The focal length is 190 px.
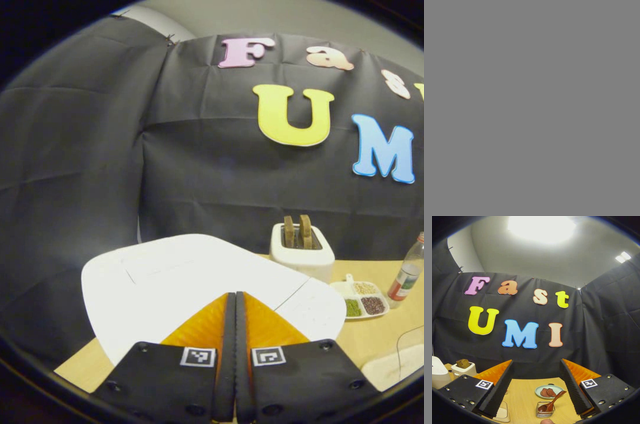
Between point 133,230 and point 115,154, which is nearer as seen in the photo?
point 115,154

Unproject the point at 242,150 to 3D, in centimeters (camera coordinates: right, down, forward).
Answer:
(11.5, -27.9, 69.9)

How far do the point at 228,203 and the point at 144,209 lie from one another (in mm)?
426

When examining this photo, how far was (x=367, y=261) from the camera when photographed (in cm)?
53.0

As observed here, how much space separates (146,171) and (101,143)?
0.279 m

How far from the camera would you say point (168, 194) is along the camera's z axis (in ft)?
2.748

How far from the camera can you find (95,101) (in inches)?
21.38

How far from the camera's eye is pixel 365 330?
21.8 centimetres

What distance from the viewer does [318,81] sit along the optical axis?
532 millimetres

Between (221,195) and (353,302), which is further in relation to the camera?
(221,195)

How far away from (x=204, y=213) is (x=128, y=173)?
0.419m

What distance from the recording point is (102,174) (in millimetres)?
687

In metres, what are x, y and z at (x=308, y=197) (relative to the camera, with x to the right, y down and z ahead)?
(0.373, -0.065, 0.657)

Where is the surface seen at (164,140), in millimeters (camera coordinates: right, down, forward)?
(-232, -378, 806)

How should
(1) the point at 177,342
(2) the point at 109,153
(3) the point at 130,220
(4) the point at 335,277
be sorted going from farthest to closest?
(3) the point at 130,220 → (2) the point at 109,153 → (4) the point at 335,277 → (1) the point at 177,342

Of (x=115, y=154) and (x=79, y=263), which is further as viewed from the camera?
(x=115, y=154)

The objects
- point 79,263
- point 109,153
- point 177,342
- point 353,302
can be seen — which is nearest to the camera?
point 177,342

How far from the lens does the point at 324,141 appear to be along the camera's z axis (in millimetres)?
588

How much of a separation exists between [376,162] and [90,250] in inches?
49.59

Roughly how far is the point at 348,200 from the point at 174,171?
746 mm

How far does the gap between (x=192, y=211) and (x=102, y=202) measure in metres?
0.402

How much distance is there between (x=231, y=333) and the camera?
0.084 metres

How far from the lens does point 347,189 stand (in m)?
0.591
